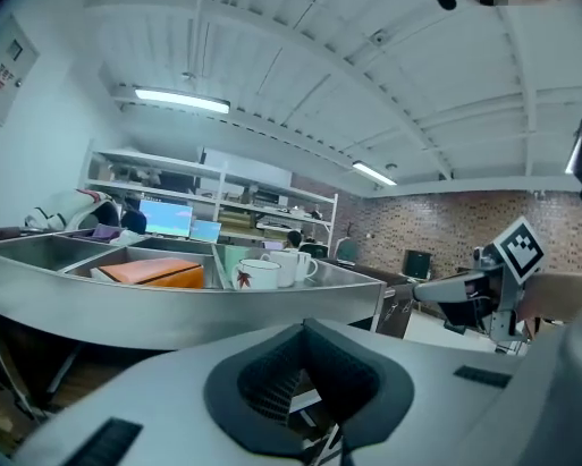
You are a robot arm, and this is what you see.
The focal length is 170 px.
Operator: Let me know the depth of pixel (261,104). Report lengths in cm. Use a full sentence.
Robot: From the viewpoint of this photo, pixel (261,104) is 210.7 centimetres away.
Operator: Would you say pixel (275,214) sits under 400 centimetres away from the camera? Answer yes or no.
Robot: yes
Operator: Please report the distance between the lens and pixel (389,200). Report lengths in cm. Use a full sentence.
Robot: Pixel (389,200) lies at roughly 376.6 centimetres from the camera.
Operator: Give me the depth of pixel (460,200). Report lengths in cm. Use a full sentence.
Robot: In camera coordinates, pixel (460,200) has a depth of 233.3 centimetres.
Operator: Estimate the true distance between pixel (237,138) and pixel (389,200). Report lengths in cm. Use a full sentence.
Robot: distance from pixel (237,138) to pixel (389,200) is roughly 358.0 centimetres
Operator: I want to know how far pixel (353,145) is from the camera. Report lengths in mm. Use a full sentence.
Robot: From where the picture was taken, pixel (353,145) is about 2755 millimetres away.
